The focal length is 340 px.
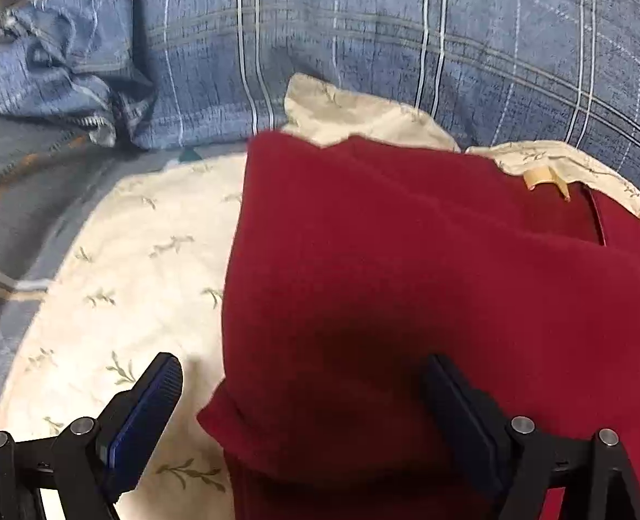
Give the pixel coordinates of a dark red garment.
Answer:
(434, 283)

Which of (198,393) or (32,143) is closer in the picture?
(198,393)

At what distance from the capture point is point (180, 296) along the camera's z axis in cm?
14.8

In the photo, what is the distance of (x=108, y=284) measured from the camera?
155mm

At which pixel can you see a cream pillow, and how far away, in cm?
[142, 283], 15.4 cm

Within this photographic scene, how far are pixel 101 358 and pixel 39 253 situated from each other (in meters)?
0.13

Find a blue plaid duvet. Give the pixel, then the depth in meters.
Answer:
(407,25), 0.207 meters

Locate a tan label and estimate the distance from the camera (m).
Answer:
(544,179), 0.206 m

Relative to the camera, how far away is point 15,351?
0.13 m

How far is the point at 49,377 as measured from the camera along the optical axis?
118 mm

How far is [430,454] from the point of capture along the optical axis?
0.09 meters

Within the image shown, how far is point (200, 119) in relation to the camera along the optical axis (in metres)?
0.27

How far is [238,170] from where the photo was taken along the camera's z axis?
0.702ft

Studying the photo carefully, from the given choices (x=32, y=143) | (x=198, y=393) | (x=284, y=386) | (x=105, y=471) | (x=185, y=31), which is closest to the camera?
(x=105, y=471)

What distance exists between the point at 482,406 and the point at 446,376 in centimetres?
1.6

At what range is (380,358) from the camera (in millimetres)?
99

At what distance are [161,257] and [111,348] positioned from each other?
56mm

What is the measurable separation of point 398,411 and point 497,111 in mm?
251

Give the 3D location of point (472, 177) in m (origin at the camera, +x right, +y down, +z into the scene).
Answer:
(0.098, -0.053, 0.199)

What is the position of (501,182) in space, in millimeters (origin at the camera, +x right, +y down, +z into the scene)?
(125, -53, 206)

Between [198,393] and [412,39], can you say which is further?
[412,39]
